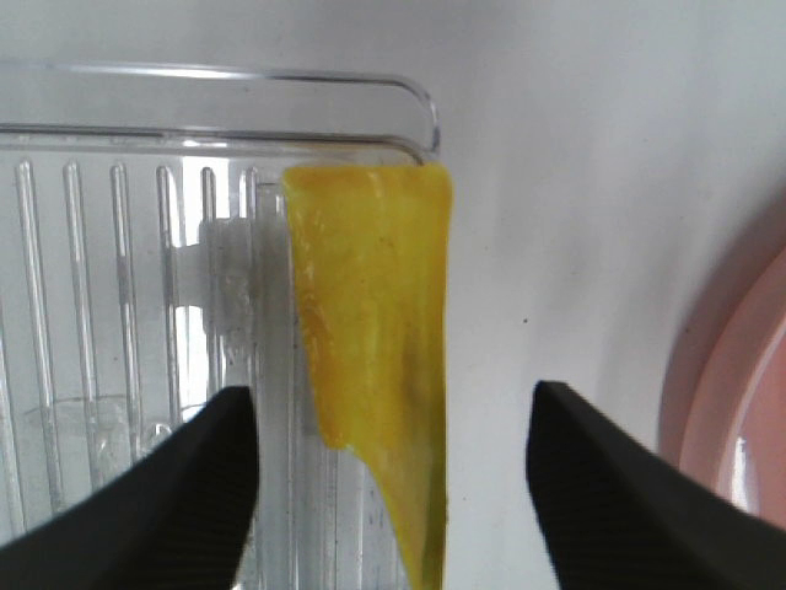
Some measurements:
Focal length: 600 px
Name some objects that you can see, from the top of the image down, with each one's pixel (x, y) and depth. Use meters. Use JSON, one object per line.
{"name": "clear plastic tray", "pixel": [145, 267], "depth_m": 0.162}
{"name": "pink bowl", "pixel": [733, 444], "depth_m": 0.174}

